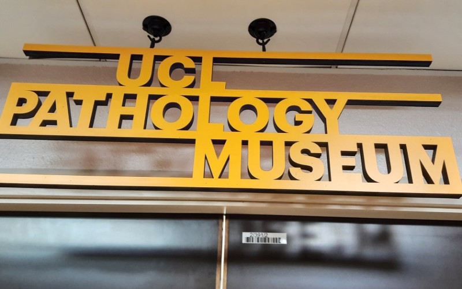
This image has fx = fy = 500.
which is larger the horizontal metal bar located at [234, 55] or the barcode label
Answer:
The horizontal metal bar
